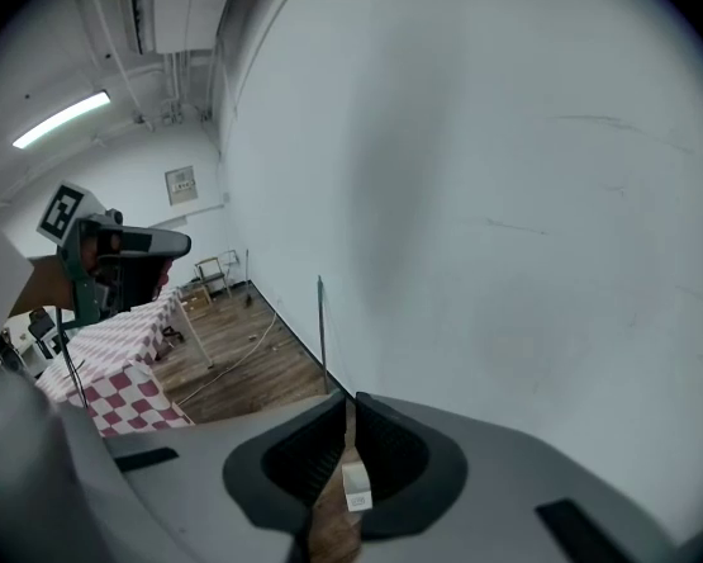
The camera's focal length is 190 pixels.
How far does pixel column 199, row 245 lie from the point of view of this shot in metres? A rough figure will do.
It's 2.6 m away.
Pixel column 312, row 379 — depth in metres? A rough figure will do.
1.2 m, roughly.
Checking: how far is pixel column 345, row 270 from my camera right now in metres? A rough figure will do.
About 0.7 m.
How far back from the lens is pixel column 172, row 336 in metres? A rough figure will do.
Looks like 1.8 m.
Estimate depth: pixel column 234, row 156. Use metres. A rough figure will do.
It's 1.6 m away.
How much extra depth does pixel column 253, row 284 have over pixel column 364, row 148 in metres? A rough figure will do.
Around 2.5 m deeper.
